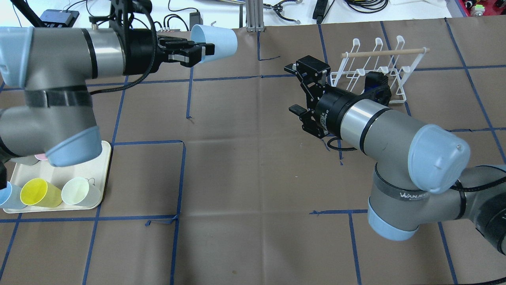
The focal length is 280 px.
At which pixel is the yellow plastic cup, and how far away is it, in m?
(36, 191), 0.808 m
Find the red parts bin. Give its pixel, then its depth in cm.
(491, 7), 114.3 cm
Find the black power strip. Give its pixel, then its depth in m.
(320, 8), 1.195 m
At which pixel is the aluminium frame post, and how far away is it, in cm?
(254, 17), 100.6 cm
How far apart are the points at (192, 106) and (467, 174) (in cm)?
77.2
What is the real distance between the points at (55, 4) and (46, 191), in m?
1.036
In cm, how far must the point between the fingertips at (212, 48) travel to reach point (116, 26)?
18.7
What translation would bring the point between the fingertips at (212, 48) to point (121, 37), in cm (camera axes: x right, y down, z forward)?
-11.8, 3.1, -14.3
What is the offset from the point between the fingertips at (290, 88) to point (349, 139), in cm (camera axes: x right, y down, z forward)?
6.9, 10.8, -15.2
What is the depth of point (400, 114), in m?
0.370
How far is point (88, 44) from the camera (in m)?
0.399
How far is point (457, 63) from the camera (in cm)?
95.7
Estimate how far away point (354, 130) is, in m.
0.399
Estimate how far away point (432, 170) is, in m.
0.316
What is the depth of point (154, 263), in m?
0.747
